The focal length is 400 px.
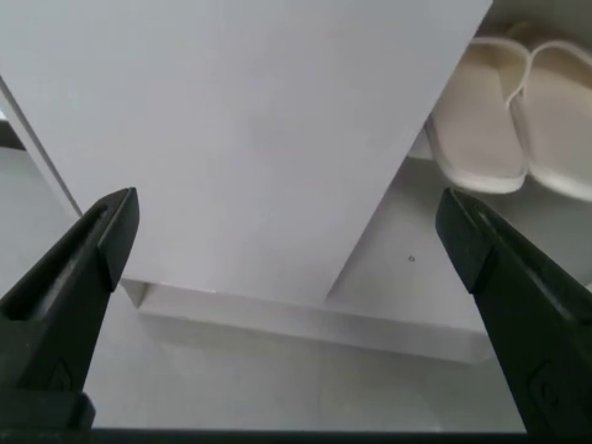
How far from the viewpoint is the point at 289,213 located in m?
0.313

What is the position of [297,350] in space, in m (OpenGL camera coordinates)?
(0.002, -0.207, -0.652)

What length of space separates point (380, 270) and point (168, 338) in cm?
35.3

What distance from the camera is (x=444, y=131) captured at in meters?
0.365

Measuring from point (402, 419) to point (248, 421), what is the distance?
0.235 metres

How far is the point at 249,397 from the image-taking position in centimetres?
62.0

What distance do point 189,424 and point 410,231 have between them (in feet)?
1.410

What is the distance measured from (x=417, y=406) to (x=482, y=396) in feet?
0.360

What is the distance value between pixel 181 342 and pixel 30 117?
483 mm

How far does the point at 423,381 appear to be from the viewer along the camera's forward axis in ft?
2.159

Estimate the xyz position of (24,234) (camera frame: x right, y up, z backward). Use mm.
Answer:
(-518, -25, -727)

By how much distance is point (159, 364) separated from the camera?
0.629 metres

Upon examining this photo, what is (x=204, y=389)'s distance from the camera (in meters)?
0.619

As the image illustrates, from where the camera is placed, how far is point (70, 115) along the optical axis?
233 mm

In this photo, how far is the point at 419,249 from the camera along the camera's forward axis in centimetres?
59.2

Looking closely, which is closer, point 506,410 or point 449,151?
point 449,151

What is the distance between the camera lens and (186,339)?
64.4cm

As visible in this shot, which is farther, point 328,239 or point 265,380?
point 265,380

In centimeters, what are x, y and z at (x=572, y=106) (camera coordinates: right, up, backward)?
(25.7, 10.8, -39.5)

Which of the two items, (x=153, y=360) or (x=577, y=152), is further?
(x=153, y=360)

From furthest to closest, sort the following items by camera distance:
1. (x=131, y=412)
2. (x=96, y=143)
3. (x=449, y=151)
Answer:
(x=131, y=412) → (x=449, y=151) → (x=96, y=143)

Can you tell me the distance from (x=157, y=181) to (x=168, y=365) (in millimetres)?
444

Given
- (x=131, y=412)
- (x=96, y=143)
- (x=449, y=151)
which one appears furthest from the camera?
(x=131, y=412)
